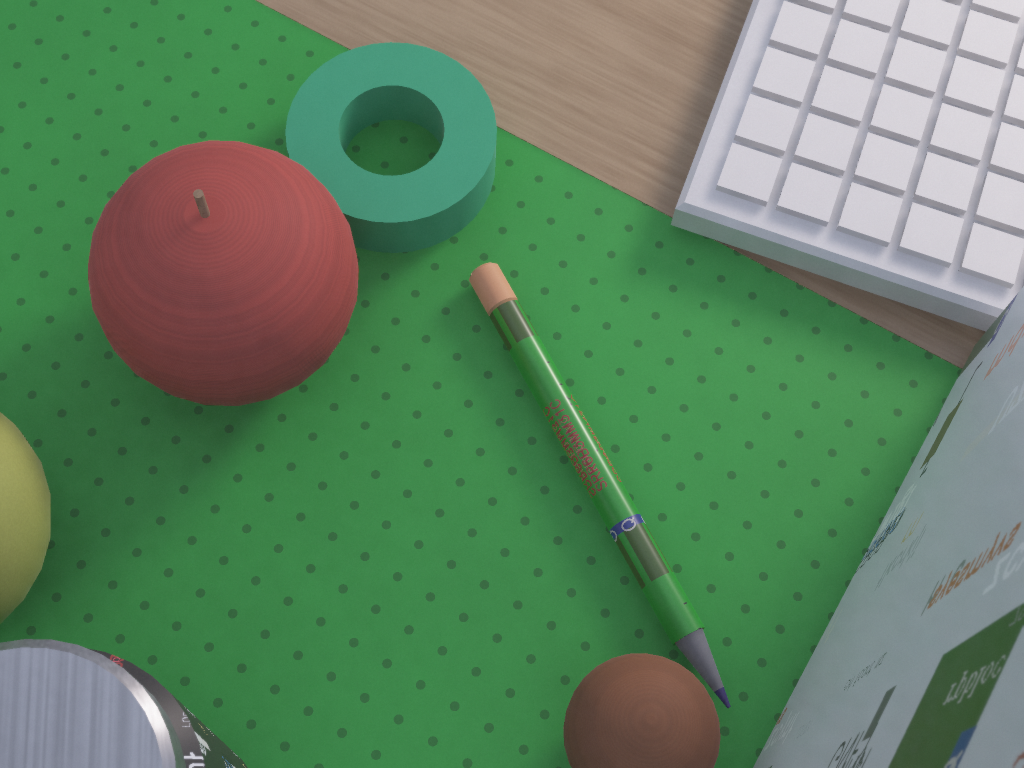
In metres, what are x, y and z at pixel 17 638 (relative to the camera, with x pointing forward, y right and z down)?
(0.382, -0.134, 0.069)

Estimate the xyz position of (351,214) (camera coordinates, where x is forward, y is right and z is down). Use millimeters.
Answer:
(414, -47, -50)

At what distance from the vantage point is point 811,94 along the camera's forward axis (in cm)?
44.1

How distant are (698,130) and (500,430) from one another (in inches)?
4.77

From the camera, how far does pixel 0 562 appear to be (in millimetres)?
343

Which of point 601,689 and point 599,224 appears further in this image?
point 599,224

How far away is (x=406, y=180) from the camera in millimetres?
419

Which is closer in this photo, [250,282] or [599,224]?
[250,282]

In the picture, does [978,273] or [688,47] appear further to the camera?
[688,47]

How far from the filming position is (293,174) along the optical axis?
37.5 centimetres

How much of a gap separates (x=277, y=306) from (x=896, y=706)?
0.632 ft

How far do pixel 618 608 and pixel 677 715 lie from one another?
0.175 feet

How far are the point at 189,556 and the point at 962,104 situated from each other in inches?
10.71

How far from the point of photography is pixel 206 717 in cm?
37.6

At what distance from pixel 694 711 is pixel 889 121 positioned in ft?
0.65

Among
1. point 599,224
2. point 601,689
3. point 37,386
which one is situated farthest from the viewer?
point 599,224

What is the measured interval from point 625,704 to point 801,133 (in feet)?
0.63

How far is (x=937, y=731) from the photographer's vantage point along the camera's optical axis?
0.638 ft

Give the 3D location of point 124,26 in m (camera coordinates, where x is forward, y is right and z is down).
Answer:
(0.460, -0.127, -0.117)

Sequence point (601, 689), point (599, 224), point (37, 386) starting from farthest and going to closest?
point (599, 224)
point (37, 386)
point (601, 689)

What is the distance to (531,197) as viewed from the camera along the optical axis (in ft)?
1.44

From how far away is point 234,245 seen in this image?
0.36m

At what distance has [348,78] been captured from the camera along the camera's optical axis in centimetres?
43.2
